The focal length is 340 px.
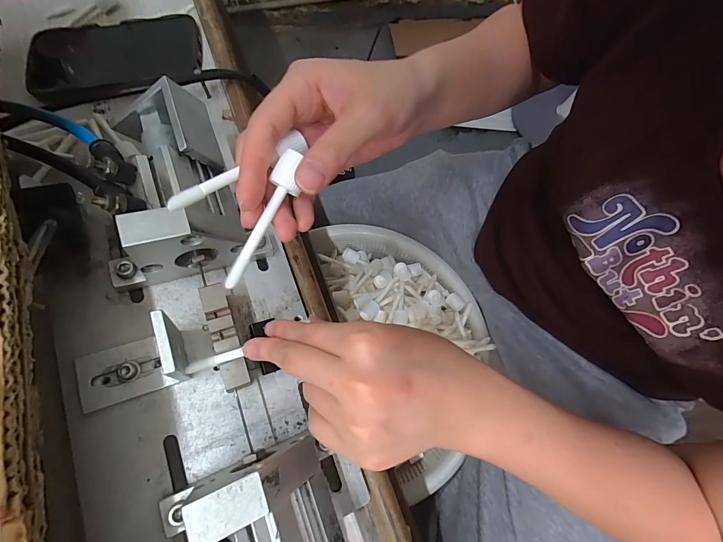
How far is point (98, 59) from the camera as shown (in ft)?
1.14

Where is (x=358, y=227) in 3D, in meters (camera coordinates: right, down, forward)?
(-0.004, -0.062, 0.497)

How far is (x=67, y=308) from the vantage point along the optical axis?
0.753ft

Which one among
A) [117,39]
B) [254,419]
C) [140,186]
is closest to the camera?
[140,186]

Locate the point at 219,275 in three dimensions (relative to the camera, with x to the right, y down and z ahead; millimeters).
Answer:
(-110, 4, 268)

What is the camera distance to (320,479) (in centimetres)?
20.7

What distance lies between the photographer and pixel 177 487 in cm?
21.4

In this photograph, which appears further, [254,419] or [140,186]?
[254,419]

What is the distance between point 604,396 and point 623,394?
0.056 ft

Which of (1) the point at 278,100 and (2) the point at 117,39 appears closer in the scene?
(1) the point at 278,100

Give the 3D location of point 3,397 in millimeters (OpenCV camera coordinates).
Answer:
(-144, 51, 139)

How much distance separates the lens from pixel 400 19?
51.69 inches

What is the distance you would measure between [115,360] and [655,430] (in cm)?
47.2

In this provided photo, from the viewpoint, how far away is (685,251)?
22.4 centimetres

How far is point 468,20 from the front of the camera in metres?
1.29

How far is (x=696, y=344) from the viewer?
8.52 inches

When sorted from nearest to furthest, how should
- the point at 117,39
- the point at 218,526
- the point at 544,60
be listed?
the point at 218,526, the point at 544,60, the point at 117,39

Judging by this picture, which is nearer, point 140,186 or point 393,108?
point 393,108

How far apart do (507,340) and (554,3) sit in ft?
1.06

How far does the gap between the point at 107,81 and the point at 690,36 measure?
0.50 m

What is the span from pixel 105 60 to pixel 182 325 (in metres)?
0.30

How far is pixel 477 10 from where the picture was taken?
1302 millimetres

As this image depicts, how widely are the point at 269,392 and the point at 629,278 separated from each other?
0.893ft
